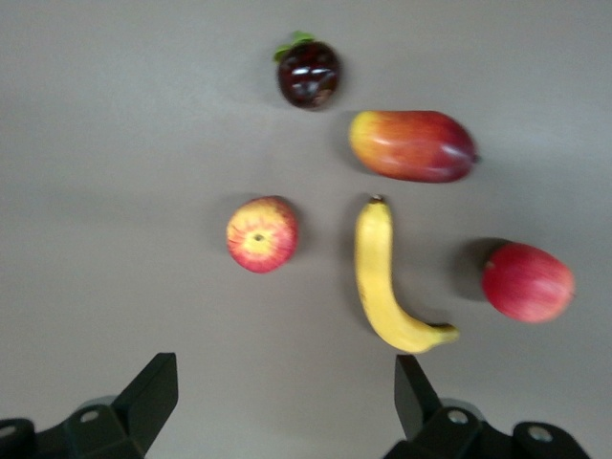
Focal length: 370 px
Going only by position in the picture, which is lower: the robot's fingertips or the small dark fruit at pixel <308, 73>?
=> The robot's fingertips.
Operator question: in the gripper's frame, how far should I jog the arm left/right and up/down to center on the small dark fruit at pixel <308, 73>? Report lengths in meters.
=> 0.009 m to the right / 0.190 m up.
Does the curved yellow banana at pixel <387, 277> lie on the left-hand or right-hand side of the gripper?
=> Right.
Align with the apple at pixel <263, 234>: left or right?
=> Left.
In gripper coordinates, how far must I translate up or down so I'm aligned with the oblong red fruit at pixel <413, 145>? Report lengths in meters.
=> 0.126 m up.
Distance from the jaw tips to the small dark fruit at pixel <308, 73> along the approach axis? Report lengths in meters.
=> 0.181 m.
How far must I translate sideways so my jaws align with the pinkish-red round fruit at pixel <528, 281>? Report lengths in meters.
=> 0.217 m to the right.
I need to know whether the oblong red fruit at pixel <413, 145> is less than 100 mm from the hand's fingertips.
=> No.
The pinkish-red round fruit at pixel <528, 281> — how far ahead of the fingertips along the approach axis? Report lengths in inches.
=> 7.2 in.
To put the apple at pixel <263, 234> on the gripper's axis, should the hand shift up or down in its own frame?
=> Up.
